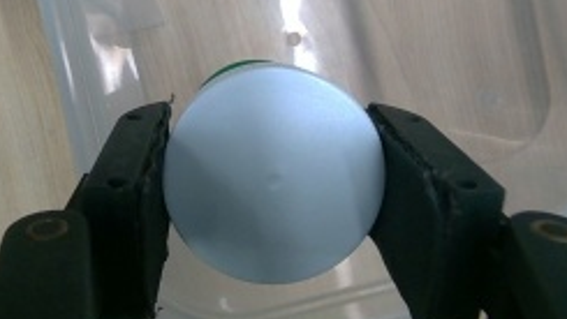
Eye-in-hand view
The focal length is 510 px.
To fit around the white bulb at pixel 274,167, the fingers should spread 39 mm.
